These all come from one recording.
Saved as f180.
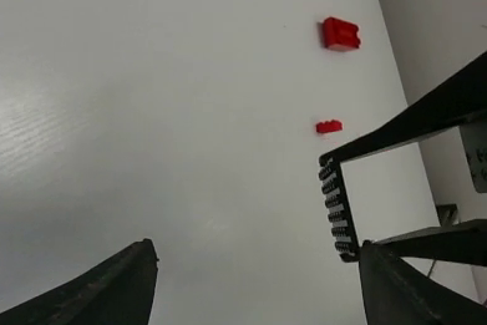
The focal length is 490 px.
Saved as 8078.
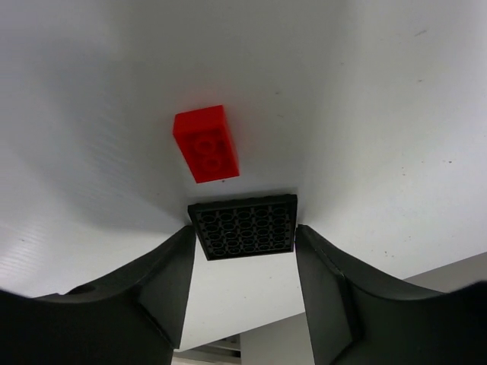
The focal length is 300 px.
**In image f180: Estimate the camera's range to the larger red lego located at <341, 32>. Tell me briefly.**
The camera is separated from the larger red lego located at <341, 32> by 57.4 centimetres.

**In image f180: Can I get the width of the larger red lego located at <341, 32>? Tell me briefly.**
To fit around the larger red lego located at <341, 32>, the fingers should spread 3.6 centimetres.

